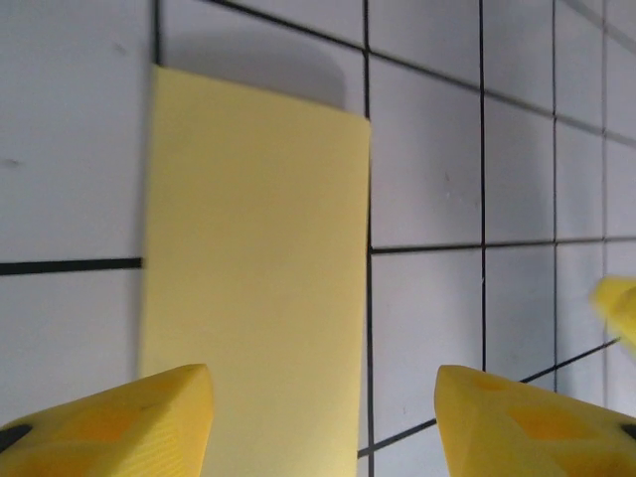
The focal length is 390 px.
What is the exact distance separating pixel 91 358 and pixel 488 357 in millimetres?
231

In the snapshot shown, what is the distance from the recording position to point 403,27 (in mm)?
210

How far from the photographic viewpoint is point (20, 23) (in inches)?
4.57

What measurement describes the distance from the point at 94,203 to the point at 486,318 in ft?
0.76

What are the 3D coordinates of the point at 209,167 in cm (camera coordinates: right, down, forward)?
(-4.1, -2.8, 14.9)

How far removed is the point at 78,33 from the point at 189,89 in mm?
37

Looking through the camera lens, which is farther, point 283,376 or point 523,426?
point 283,376

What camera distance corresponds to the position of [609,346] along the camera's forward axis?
0.38 m

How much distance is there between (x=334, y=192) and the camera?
183 millimetres

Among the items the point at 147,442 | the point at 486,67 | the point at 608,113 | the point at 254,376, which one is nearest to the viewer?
the point at 147,442

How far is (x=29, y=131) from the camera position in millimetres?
117

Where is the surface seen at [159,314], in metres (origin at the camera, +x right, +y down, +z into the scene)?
(-0.056, 0.026, 0.139)

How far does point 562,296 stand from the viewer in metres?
0.32

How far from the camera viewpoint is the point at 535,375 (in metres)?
0.29

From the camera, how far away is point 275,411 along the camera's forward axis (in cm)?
16.6

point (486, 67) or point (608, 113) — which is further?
point (608, 113)

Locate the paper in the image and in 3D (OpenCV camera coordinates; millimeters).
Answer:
(253, 268), at (-25, 11, 160)

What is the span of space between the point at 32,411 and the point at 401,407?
16.6 cm
